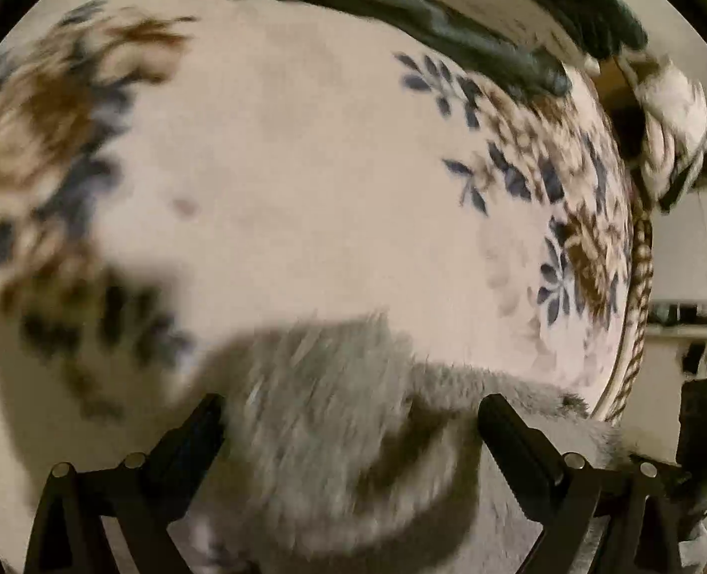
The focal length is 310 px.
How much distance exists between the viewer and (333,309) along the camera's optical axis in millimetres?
127

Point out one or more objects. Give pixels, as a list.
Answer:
- dark green cloth (450,22)
- fuzzy grey fleece pants (350,466)

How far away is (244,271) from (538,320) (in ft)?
0.661

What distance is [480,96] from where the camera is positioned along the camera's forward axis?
0.186m

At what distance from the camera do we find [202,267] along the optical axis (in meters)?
0.105

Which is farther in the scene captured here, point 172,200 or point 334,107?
point 334,107

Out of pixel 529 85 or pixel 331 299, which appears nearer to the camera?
pixel 331 299

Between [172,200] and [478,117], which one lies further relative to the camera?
[478,117]

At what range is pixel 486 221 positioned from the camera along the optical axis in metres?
0.174

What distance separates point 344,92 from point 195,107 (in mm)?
75

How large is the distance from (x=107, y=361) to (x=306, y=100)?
144 mm

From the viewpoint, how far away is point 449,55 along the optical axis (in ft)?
0.571

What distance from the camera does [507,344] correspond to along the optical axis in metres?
0.177

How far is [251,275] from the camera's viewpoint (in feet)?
0.371

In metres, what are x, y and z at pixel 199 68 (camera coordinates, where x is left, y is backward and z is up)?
(0.072, -0.102, 0.105)

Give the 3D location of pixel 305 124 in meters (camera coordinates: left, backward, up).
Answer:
(0.022, -0.125, 0.075)

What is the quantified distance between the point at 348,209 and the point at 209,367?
8.8cm

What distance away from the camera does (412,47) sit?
0.520ft
